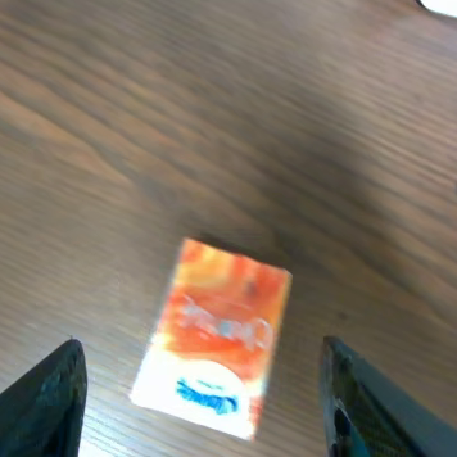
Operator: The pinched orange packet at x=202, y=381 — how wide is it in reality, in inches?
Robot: 2.0 inches
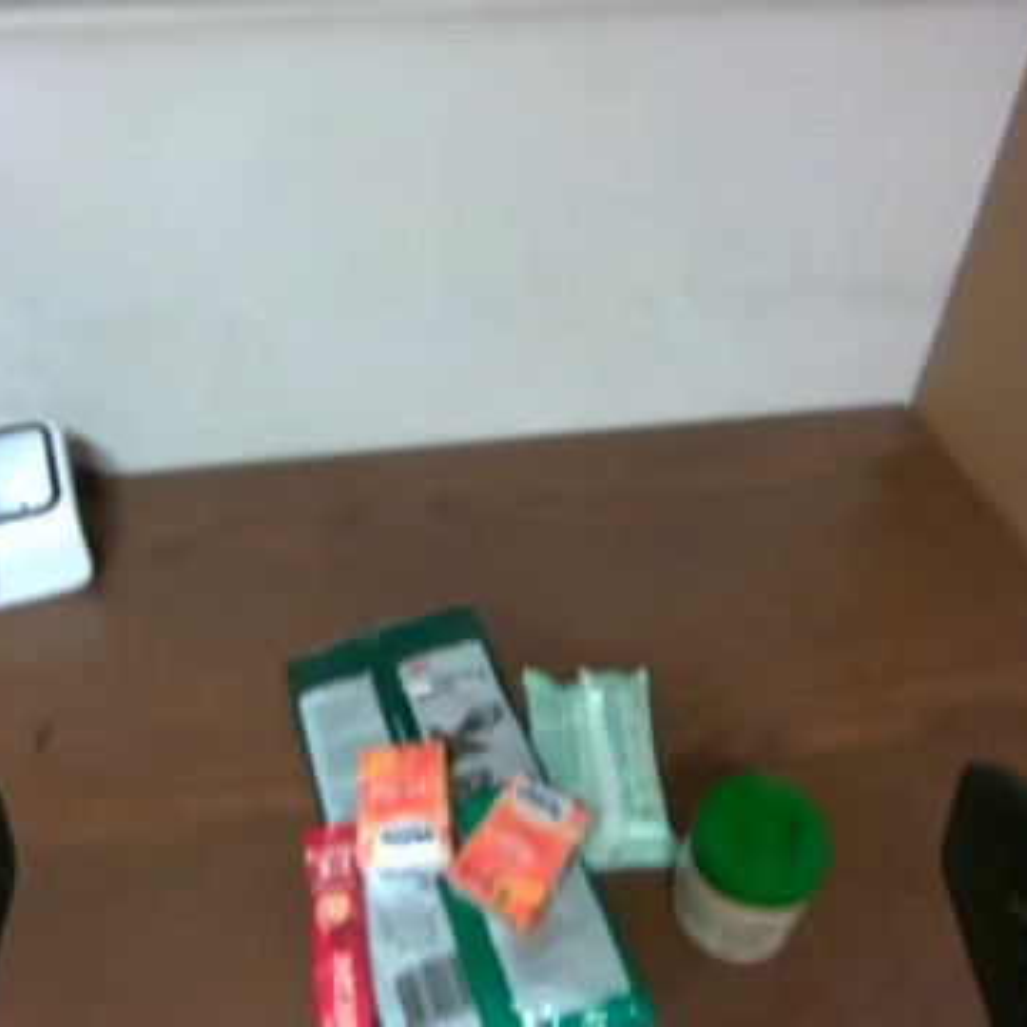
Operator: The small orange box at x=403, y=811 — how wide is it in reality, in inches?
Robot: 1.9 inches
